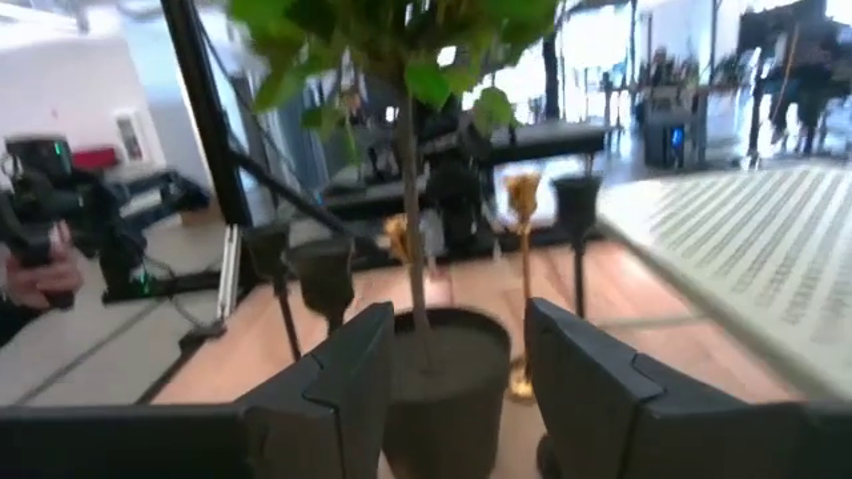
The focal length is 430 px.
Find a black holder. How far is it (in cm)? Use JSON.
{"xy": [321, 258], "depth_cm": 18.3}
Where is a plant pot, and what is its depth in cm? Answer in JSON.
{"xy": [442, 426], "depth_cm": 25.8}
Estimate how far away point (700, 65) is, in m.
4.030
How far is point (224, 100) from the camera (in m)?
0.673
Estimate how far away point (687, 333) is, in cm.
43.7
